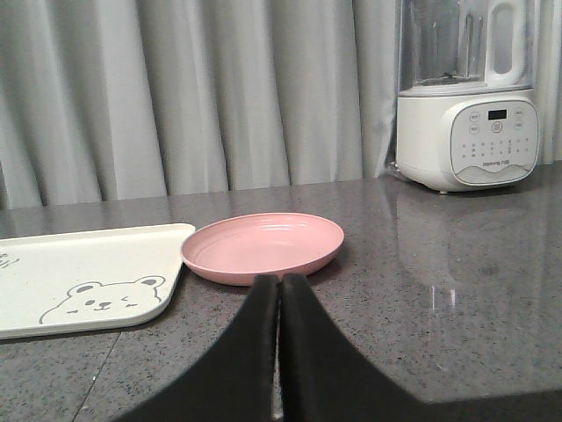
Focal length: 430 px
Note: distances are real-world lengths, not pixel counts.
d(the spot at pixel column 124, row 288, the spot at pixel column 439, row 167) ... 516 mm
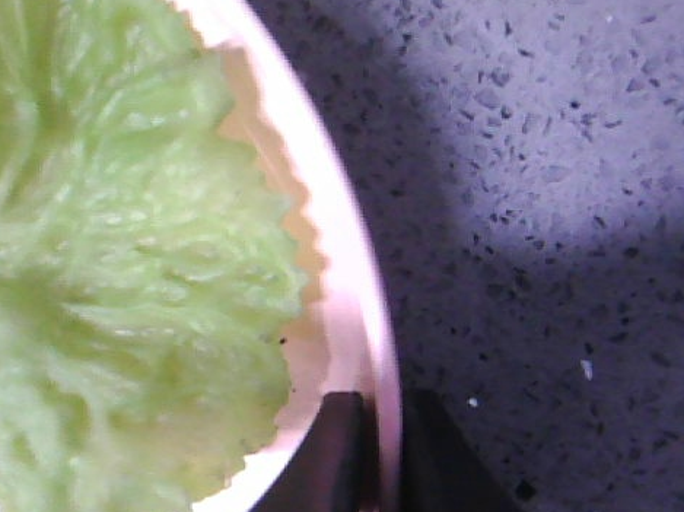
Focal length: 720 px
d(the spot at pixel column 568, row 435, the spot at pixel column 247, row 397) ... 57 mm
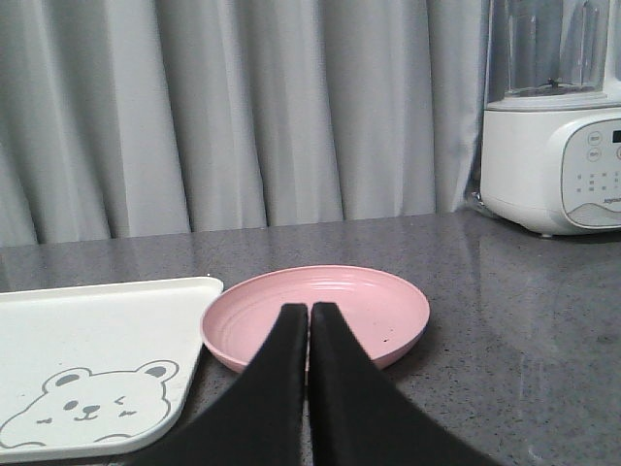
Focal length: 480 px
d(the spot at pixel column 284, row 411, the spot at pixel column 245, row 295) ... 418 mm
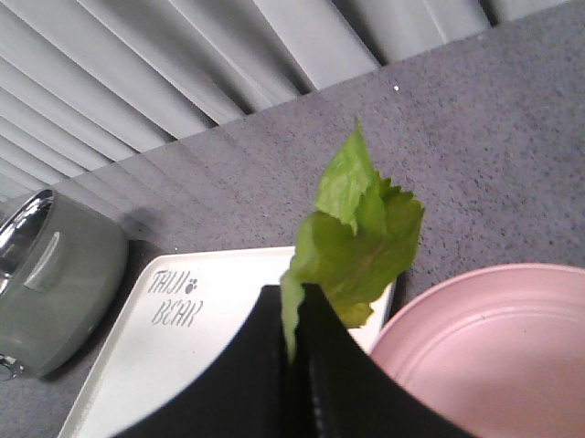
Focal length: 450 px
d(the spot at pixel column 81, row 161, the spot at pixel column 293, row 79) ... 687 mm
